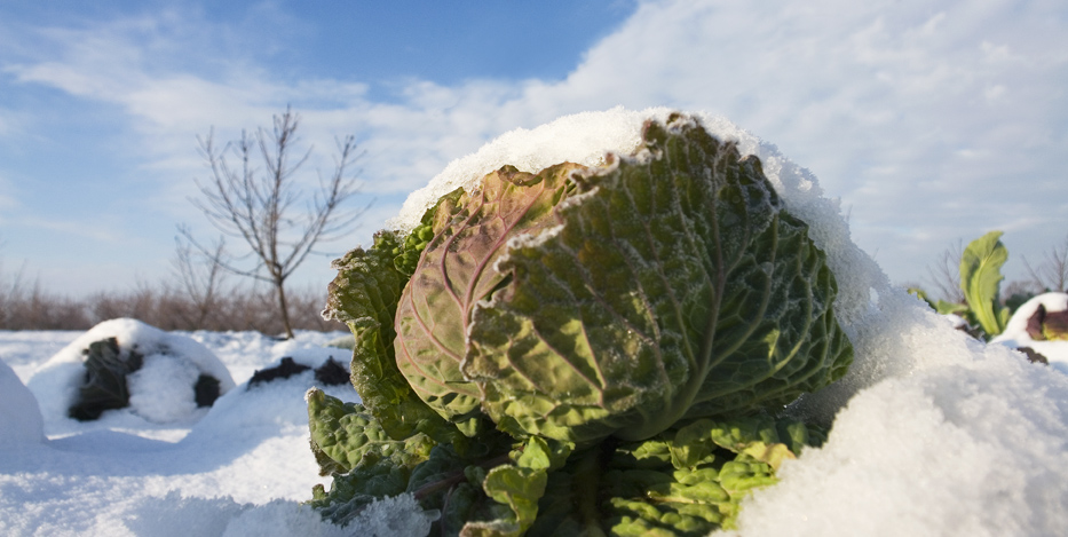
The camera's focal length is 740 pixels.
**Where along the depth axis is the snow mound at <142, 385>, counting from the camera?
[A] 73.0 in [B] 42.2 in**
B

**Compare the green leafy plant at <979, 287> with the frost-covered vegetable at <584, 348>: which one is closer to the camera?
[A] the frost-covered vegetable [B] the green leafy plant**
A

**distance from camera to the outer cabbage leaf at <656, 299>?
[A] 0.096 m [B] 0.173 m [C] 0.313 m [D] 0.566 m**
C

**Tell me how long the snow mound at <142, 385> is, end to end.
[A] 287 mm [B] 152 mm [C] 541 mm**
A

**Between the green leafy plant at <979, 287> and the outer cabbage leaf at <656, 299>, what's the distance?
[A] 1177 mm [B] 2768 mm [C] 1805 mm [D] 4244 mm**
A

